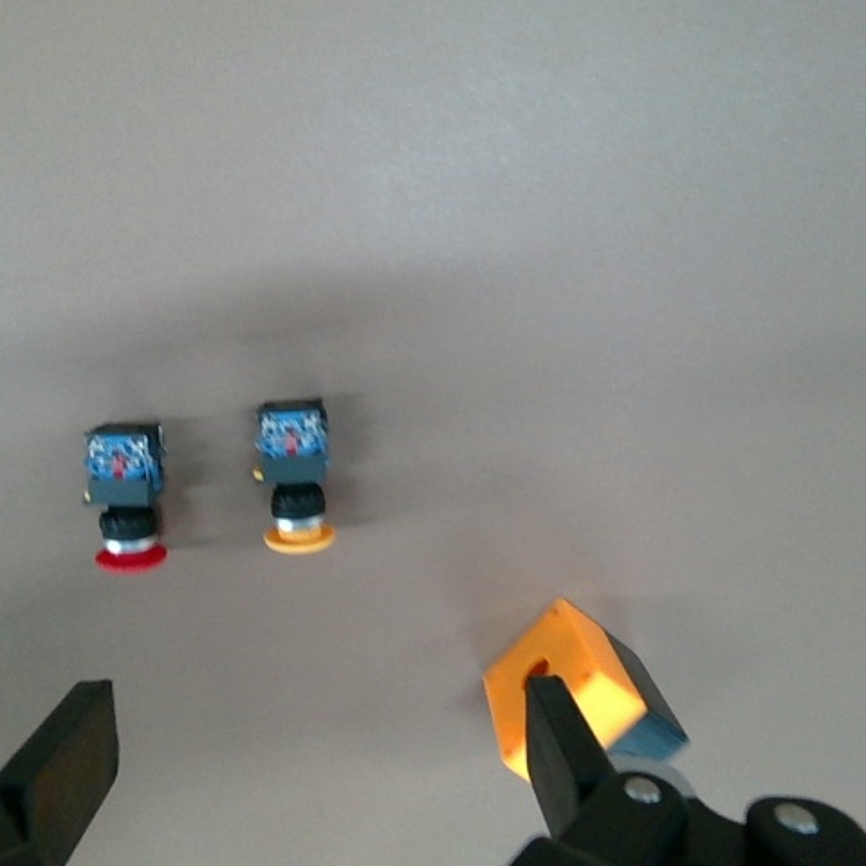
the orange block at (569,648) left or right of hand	right
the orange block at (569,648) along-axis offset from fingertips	8in
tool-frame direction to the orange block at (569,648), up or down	down
